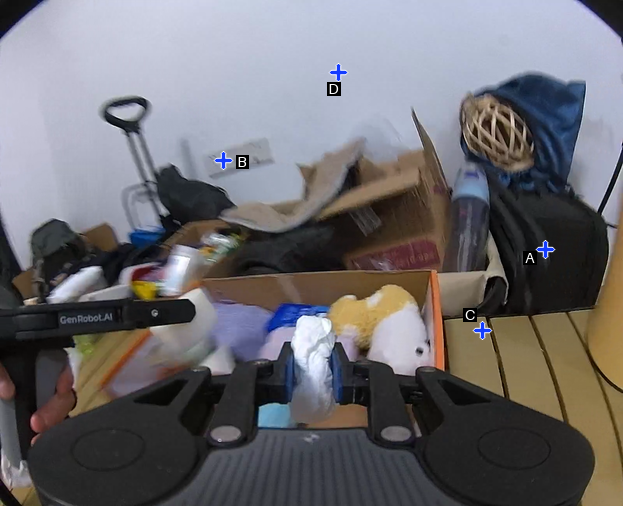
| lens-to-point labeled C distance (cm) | 29 |
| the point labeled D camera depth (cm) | 66 |
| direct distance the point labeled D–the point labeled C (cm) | 75 |
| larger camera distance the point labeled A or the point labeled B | point labeled B |
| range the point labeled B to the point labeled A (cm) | 94 |
